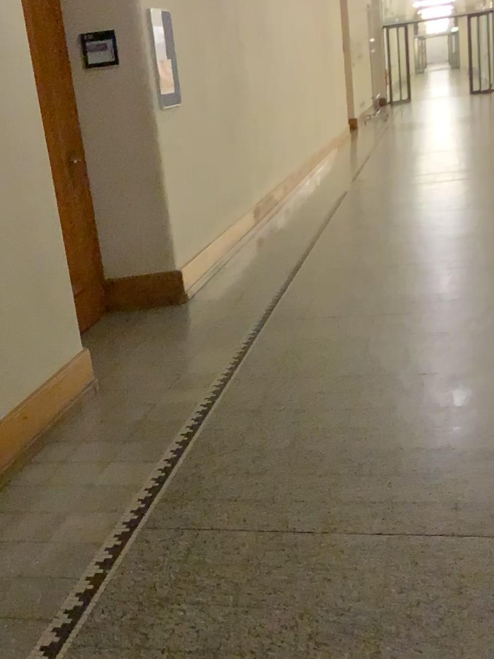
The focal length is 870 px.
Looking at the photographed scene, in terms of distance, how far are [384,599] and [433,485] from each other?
26.1 inches

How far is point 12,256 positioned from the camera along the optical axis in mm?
3509

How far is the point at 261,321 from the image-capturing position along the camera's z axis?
196 inches

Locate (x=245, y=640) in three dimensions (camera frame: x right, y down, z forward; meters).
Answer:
(0.00, 0.79, 2.21)

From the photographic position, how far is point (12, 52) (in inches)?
139

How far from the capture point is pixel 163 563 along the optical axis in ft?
8.55

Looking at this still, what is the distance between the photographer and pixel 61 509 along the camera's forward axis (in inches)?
118

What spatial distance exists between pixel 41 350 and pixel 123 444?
582 mm

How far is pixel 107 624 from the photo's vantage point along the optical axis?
233cm

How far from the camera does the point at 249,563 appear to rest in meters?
2.56

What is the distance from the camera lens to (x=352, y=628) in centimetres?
221

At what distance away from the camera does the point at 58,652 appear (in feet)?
7.30

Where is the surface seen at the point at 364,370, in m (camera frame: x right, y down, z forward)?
(0.54, 0.19, 4.02)

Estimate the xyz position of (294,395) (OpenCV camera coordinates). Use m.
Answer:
(0.21, 0.29, 3.81)
